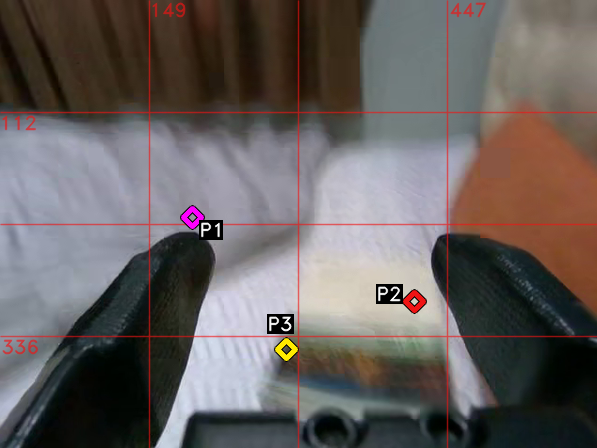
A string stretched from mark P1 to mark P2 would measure 0.476 meters.
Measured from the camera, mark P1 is 0.792 meters away.
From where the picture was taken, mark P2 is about 0.535 meters away.
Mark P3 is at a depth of 0.490 meters.
